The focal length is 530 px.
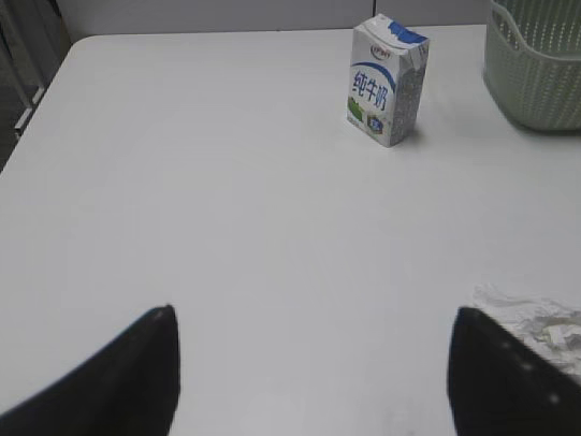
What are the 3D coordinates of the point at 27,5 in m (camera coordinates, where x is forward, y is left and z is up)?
(1.098, 0.540, 0.436)

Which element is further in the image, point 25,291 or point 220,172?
point 220,172

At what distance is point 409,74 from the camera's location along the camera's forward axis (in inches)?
18.33

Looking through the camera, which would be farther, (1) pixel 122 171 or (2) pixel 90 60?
(2) pixel 90 60

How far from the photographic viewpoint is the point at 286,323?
39.2 centimetres

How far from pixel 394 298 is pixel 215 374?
14.3 centimetres

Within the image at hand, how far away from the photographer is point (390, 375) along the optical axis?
1.189 feet

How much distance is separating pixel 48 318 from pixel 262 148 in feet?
0.79

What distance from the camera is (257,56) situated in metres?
0.64

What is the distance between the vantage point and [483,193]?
47.2 cm

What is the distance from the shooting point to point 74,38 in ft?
2.23

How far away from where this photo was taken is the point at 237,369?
1.212 feet

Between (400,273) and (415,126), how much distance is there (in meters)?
0.19

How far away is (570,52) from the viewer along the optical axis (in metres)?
0.60

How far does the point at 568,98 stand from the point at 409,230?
0.651ft

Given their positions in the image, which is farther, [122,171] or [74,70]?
[74,70]

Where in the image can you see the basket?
[569, 57]

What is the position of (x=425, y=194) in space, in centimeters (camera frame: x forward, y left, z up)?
(47.3, -12.2, 2.1)
